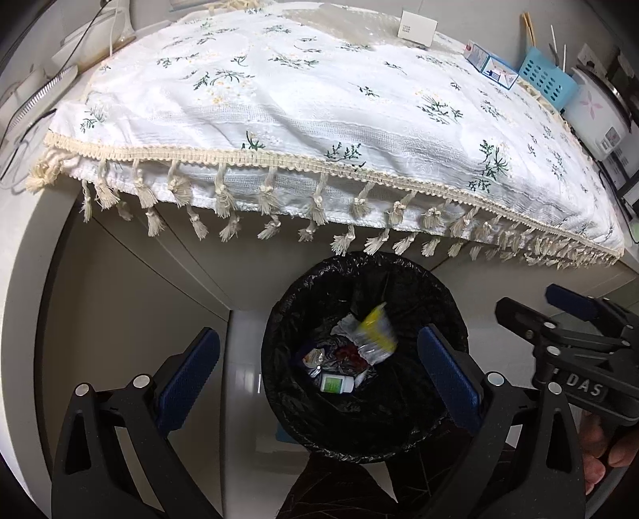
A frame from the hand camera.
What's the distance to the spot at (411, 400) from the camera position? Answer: 330 mm.
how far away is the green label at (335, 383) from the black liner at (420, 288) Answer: 273 mm.
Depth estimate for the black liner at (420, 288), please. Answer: 340 mm.
